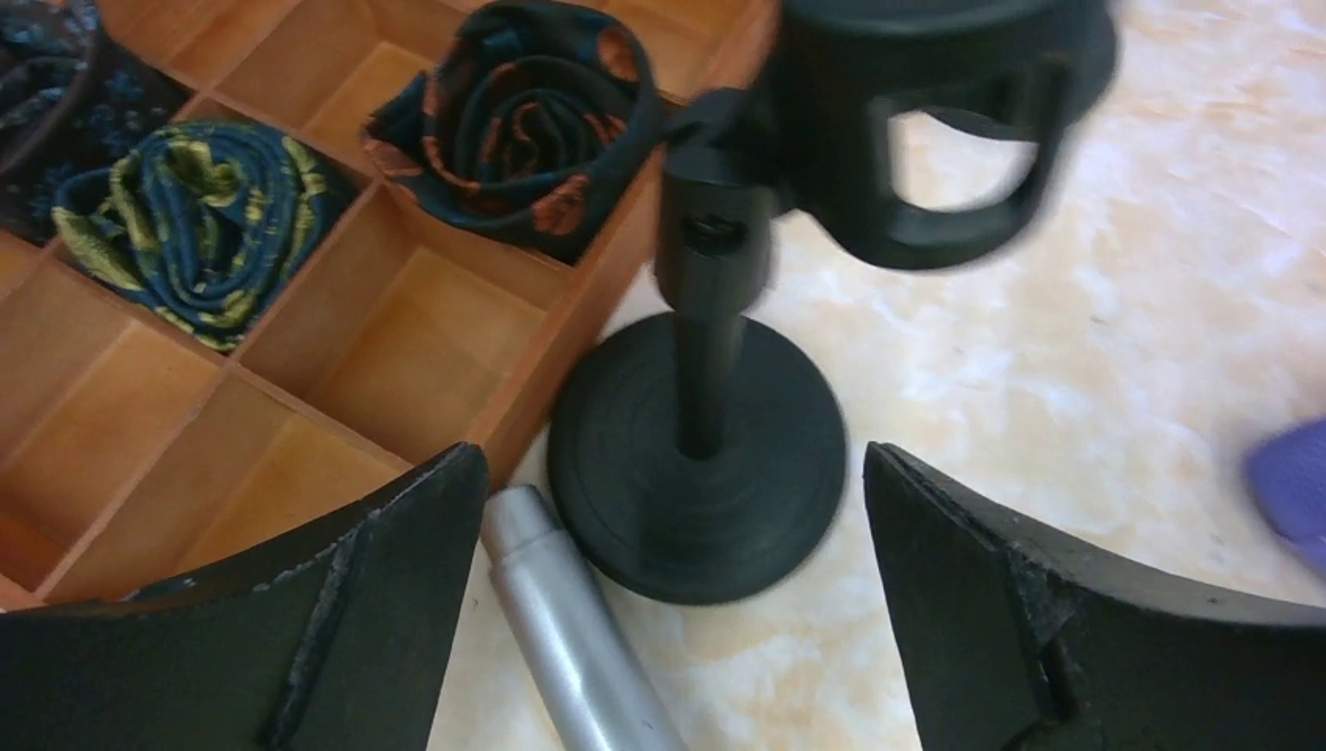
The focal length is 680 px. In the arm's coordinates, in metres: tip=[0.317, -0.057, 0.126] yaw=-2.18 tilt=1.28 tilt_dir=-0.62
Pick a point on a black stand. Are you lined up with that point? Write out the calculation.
Black stand: pixel (698, 441)
Going straight down, the gripper lands at: (663, 535)
Error right in the image ~ 0.011 m
Error up in the image ~ 0.027 m
Image right, in the arm's axes = (cos(yaw), sin(yaw)) = (cos(-2.18), sin(-2.18)) = (-0.572, -0.820)
Image up, in the arm's axes = (-sin(yaw), cos(yaw)) = (0.820, -0.572)
Move = error right * image right + error up * image up = 0.011 * (-0.572, -0.820) + 0.027 * (0.820, -0.572) = (0.016, -0.024) m
Goal = tip + move = (0.317, -0.057) + (0.016, -0.024) = (0.333, -0.081) m
Length of the move = sqrt(0.016**2 + (-0.024)**2) = 0.029 m
Lined up (within 0.02 m)? 0.029 >= 0.02, so no
